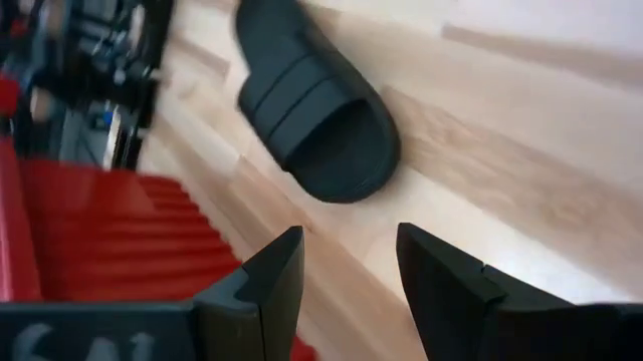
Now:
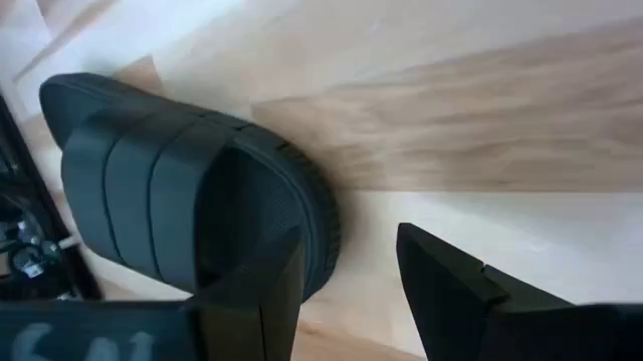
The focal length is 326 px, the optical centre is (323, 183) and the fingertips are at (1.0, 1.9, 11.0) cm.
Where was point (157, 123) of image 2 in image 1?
[334, 60]
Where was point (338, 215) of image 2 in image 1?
[392, 172]
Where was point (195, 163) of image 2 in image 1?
[342, 95]
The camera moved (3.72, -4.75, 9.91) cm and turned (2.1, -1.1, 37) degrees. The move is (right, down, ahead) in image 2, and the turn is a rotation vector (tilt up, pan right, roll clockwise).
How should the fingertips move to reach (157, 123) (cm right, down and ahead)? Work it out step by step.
Same point in image 1: (334, 60)
Lens distortion: small
With the camera's turn undone = (334, 60) rotated by (-2.1, 1.1, -37) degrees = (268, 89)
Shift in x = 268 - 157 = 111 px
Pixels from centre = 268 - 323 = -55 px
Depth = (focal length * move right - pixels from centre * move ahead) / shift = (326 * 3.72 - (-55) * 9.91) / 111 = (1212.72 - (-545.05)) / 111 = 1757.77 / 111 = 15.8 cm
Right of the camera = (x - centre x) * depth / focal length = (157 - 323) * 15.8 / 326 = -8.0 cm
Down from the camera = (y - centre y) * depth / focal length = (123 - 183) * 15.8 / 326 = -2.9 cm
From the fingertips = (right, down, depth) - fingertips = (-8.0, -2.9, 15.8) - (1.0, 1.9, 11.0) = (-9.0, -4.8, 4.8) cm
Is that point where the fingertips would close? no
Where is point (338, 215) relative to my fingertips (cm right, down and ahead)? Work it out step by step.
Same point in image 1: (392, 172)
Lens distortion: small
With the camera's turn undone = (392, 172) rotated by (-2.1, 1.1, -37) degrees = (381, 142)
Shift in y = 142 - 215 = -73 px
Pixels from centre = 142 - 183 = -41 px
Depth = (focal length * move down - pixels from centre * move ahead) / shift = (326 * (-4.75) - (-41) * 9.91) / (-73) = (-1548.5 - (-406.31)) / (-73) = -1142.19 / (-73) = 15.6 cm
Right of the camera = (x - centre x) * depth / focal length = (338 - 323) * 15.6 / 326 = 0.7 cm
Down from the camera = (y - centre y) * depth / focal length = (215 - 183) * 15.6 / 326 = 1.5 cm
From the fingertips = (right, down, depth) - fingertips = (0.7, 1.5, 15.6) - (1.0, 1.9, 11.0) = (-0.3, -0.4, 4.6) cm
Is that point where the fingertips would close? no
